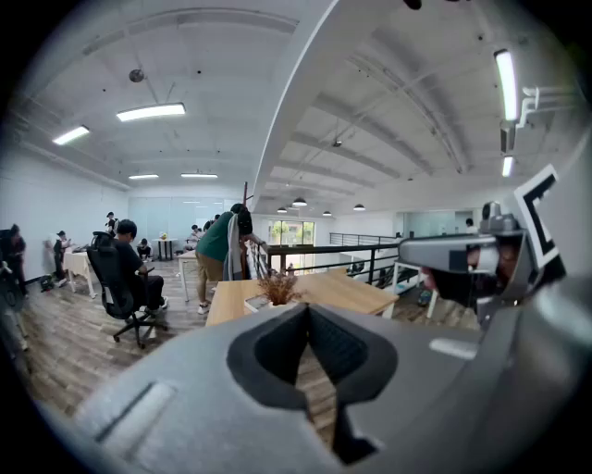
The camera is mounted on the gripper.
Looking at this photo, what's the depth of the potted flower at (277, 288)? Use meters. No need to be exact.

About 0.7 metres

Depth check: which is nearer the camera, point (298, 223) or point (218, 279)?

Point (218, 279)

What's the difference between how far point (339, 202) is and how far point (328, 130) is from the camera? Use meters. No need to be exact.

About 4.6 metres

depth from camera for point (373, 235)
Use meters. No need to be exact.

About 6.7 metres

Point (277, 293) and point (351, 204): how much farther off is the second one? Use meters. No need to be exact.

About 6.8 metres

